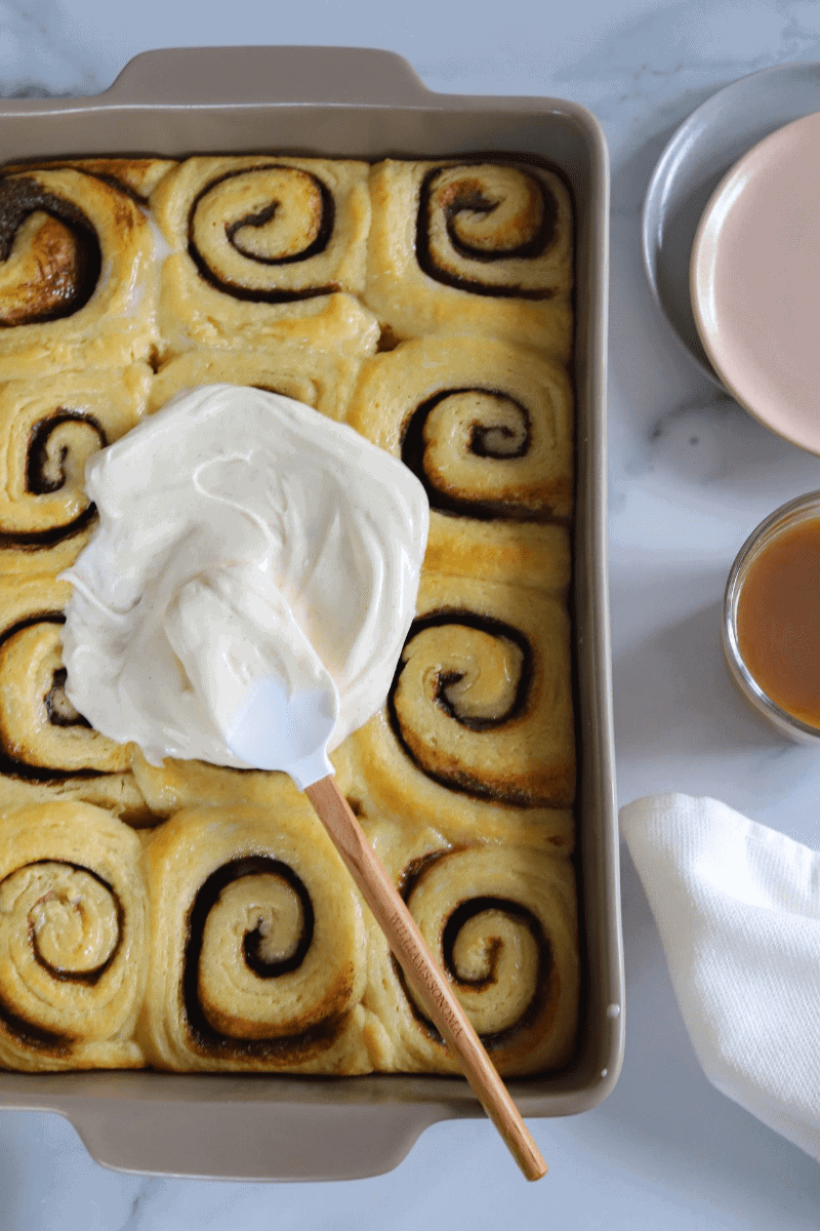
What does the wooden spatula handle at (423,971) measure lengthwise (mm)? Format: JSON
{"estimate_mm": 141}
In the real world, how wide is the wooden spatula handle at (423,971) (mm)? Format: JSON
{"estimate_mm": 10}
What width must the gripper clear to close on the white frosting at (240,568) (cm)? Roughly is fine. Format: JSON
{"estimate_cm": 12}
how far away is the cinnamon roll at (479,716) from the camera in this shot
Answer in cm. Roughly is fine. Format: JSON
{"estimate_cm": 57}
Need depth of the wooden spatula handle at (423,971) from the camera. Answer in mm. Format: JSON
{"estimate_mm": 529}
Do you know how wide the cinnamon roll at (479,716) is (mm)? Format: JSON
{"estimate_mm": 67}
